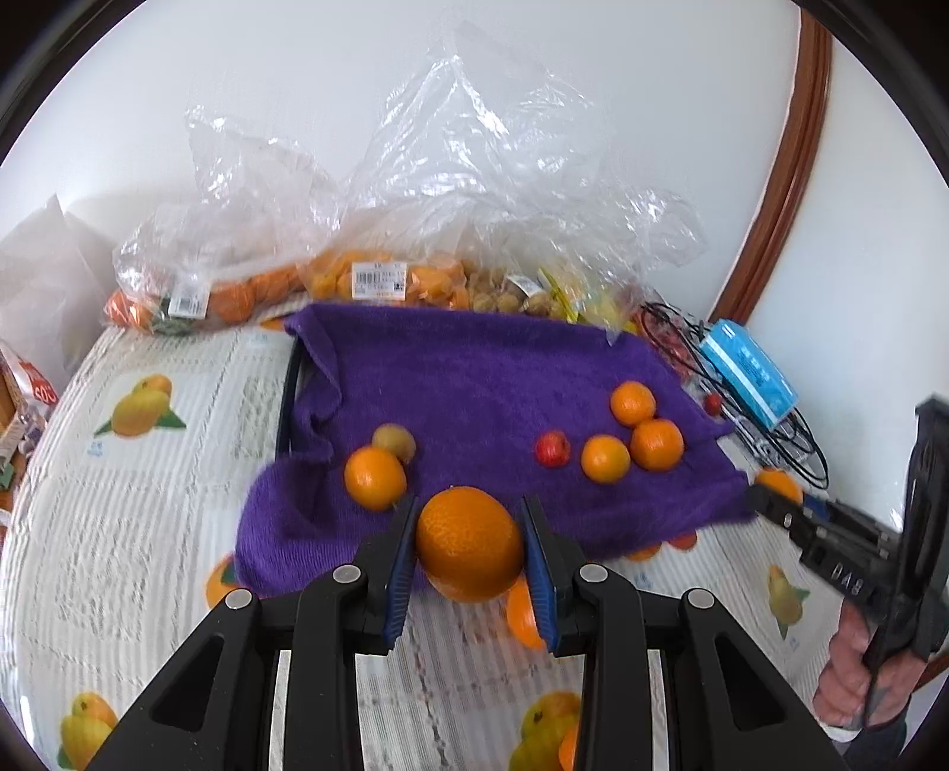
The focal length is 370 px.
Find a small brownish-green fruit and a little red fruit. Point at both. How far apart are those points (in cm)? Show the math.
Small brownish-green fruit: pixel (395, 442), depth ~ 20.3 cm
Little red fruit: pixel (553, 449), depth ~ 23.3 cm
Gap across the image ~ 9.7 cm
Depth gap = 23.3 - 20.3 = 3.0 cm
Straight-line distance = sqrt(gap across the image**2 + depth gap**2) = sqrt(9.7**2 + 3.0**2) = 10.2 cm
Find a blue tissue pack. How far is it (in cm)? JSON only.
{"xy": [751, 371], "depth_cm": 36.4}
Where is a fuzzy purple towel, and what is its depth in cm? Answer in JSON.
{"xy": [487, 380], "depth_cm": 29.7}
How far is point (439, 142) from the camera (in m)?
0.178
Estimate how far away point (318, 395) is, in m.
0.230
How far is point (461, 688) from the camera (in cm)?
13.5
